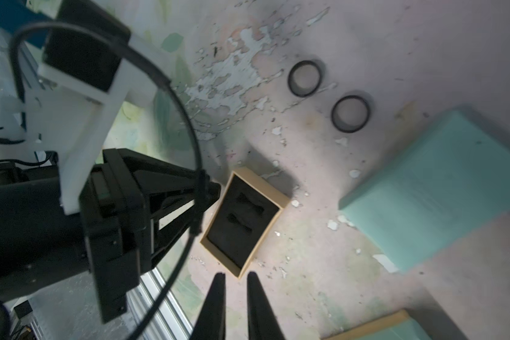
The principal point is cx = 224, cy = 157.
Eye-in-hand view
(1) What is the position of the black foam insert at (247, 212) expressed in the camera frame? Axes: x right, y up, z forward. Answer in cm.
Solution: (1.4, -3.7, 16.9)
